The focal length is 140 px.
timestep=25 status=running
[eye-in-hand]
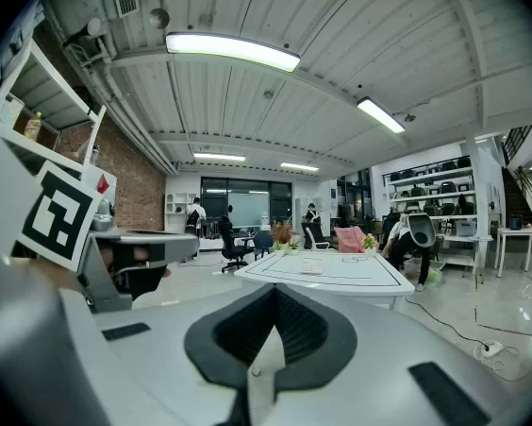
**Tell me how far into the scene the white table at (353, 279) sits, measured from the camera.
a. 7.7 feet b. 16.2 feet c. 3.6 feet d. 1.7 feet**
d

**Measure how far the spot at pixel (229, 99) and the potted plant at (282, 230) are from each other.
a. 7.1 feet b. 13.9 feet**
a

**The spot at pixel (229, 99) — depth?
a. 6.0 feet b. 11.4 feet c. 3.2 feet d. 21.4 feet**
a

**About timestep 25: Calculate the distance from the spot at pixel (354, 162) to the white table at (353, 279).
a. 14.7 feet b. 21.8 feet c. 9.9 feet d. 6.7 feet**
a

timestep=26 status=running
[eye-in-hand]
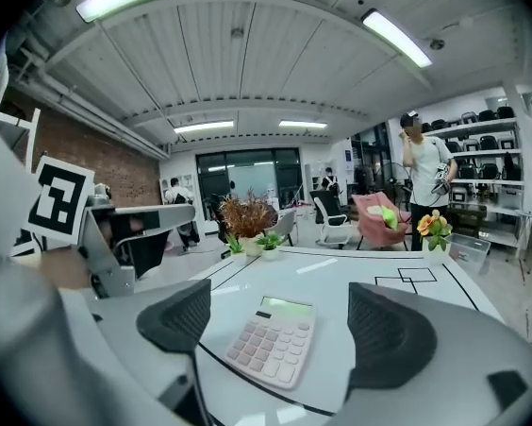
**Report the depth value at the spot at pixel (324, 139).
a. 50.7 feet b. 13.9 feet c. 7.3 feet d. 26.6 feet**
b

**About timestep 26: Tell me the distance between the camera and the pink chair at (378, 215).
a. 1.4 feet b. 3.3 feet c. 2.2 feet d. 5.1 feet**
d

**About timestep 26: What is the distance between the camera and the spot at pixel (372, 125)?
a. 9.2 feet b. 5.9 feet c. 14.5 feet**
a

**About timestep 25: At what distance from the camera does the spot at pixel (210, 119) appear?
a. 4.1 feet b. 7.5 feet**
b

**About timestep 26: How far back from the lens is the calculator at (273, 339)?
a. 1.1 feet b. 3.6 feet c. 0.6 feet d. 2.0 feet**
c

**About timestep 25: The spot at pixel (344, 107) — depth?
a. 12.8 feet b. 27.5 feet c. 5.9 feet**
c

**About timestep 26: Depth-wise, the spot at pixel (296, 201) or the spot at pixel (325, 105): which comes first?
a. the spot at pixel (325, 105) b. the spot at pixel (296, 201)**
a

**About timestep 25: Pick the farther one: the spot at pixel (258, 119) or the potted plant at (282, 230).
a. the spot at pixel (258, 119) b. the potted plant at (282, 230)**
a

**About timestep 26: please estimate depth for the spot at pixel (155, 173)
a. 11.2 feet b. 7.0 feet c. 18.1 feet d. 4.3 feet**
a

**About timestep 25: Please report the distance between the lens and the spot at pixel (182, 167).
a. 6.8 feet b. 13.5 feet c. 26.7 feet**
b

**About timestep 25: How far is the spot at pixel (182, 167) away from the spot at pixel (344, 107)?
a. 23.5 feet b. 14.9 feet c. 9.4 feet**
b

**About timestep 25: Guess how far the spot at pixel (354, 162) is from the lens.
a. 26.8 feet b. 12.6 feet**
b

